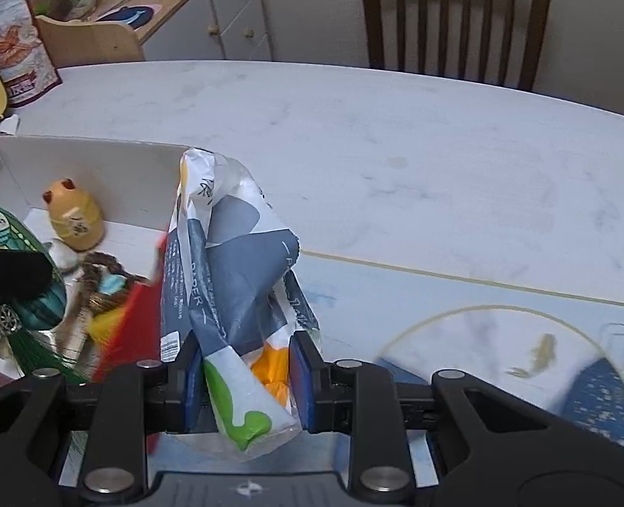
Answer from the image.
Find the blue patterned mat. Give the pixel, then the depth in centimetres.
x=565, y=350, 32.6 centimeters
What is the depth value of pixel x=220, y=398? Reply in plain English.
Close to 11.6 centimeters.
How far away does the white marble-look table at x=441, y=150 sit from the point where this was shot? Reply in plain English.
47.0 centimeters, roughly.
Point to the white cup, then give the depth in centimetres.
I'd need a view that shows the white cup, and this one doesn't.
